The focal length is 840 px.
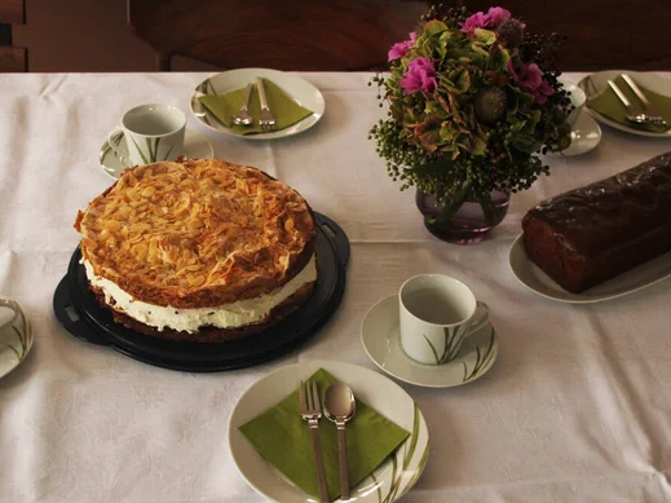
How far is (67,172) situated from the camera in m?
1.40

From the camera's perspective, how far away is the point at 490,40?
1.10m

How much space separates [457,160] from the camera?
3.78 ft

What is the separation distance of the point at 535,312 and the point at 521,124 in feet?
0.91

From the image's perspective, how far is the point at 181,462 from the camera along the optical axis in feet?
3.11

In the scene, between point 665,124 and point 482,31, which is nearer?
point 482,31

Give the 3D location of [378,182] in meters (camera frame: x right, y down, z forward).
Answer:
(0.07, -0.12, 1.44)

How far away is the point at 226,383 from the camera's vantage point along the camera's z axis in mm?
1052

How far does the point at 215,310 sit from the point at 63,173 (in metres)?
0.50

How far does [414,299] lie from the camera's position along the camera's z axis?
1099mm

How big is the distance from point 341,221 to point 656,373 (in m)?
0.52

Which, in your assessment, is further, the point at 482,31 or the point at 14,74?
the point at 14,74

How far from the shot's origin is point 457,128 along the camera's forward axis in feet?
3.63

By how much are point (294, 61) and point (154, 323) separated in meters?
1.01

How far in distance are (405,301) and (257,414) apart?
24cm

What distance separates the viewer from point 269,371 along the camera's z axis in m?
1.07

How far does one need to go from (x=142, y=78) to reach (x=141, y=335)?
73 cm

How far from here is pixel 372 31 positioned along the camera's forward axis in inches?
73.8

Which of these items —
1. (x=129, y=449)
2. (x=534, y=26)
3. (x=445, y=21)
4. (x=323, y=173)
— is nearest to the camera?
(x=129, y=449)

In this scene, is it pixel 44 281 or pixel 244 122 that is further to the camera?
pixel 244 122

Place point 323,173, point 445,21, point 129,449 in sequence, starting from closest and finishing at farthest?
point 129,449, point 445,21, point 323,173

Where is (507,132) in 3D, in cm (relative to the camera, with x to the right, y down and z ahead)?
(23, -16, 111)

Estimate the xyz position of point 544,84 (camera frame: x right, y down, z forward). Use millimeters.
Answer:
(278, -221, 1116)
